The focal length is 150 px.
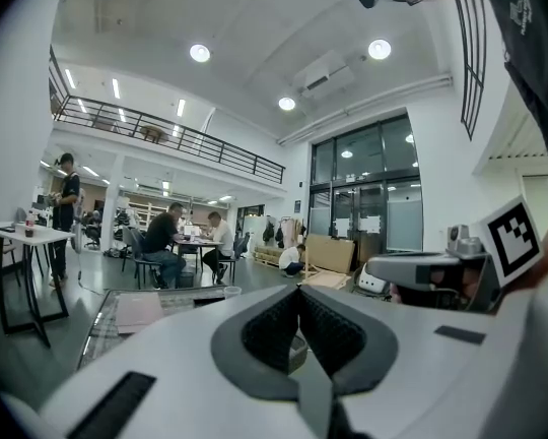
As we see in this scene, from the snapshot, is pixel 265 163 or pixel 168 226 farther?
pixel 265 163

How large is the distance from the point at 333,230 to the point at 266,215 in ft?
8.962

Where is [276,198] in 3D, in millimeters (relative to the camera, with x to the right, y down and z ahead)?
(98, -854, 6247)

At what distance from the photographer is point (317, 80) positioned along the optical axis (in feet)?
9.321

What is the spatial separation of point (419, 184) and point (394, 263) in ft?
13.902

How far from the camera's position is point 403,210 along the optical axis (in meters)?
2.925

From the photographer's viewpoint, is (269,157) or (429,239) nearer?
(429,239)

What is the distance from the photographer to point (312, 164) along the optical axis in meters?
5.325

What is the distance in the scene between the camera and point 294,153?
5702mm

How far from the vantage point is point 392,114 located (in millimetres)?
3009

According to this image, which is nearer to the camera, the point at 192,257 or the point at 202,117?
the point at 192,257

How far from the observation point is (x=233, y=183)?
4.655 m

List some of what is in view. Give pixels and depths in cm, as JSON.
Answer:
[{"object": "cup", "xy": [230, 293], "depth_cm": 58.8}]

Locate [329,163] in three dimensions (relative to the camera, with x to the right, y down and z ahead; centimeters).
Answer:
(187.3, -194.3, 482.1)

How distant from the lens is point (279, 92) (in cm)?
441.5

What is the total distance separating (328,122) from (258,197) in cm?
397.8

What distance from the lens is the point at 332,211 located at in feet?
14.796

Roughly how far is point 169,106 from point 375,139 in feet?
24.778
